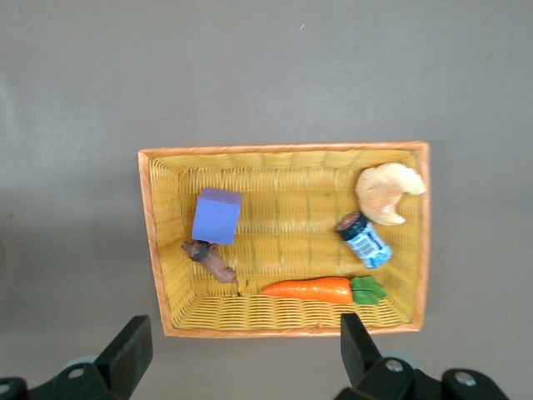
- fingertip advance needed to reach the brown basket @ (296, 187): 34.5 cm
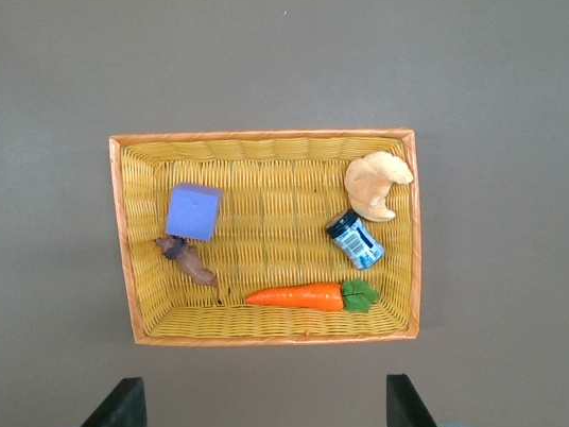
- fingertip advance needed to reach the brown basket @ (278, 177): 44.0 cm
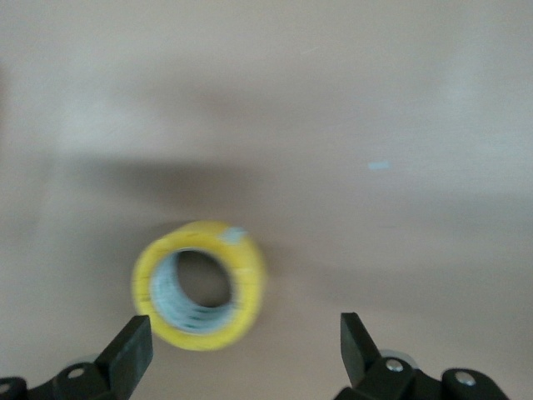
- fingertip advance needed to reach the tape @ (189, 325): 11.5 cm
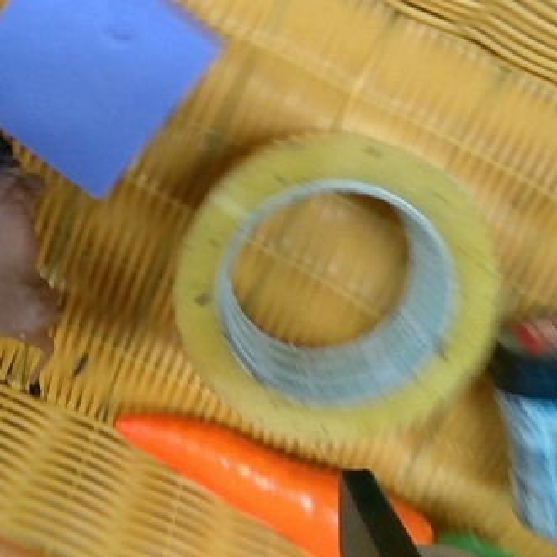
- fingertip advance needed to reach the tape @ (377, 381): 7.8 cm
